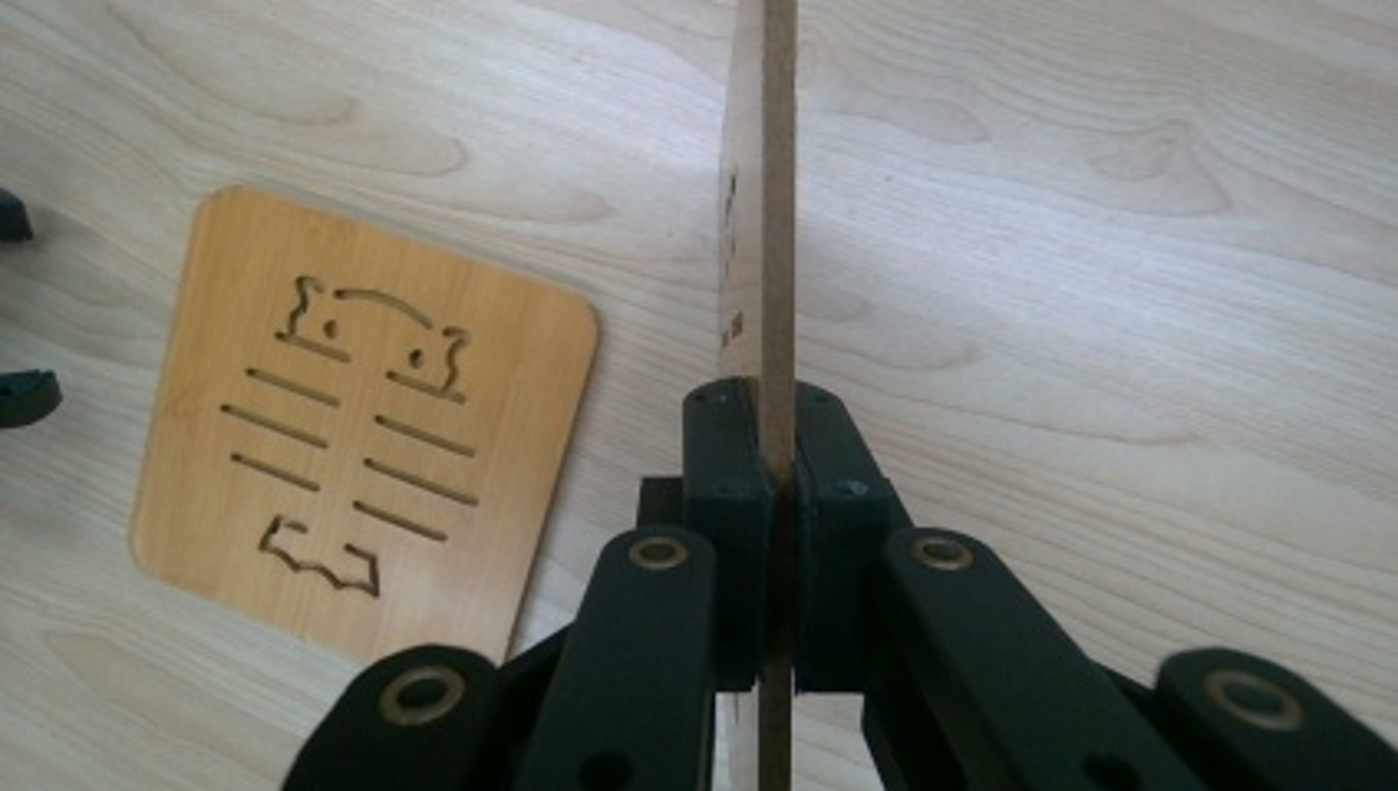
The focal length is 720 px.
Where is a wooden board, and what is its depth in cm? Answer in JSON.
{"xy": [377, 374], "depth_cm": 22.9}
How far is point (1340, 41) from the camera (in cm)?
18.7
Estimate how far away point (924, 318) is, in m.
0.209
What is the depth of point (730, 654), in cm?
8.1
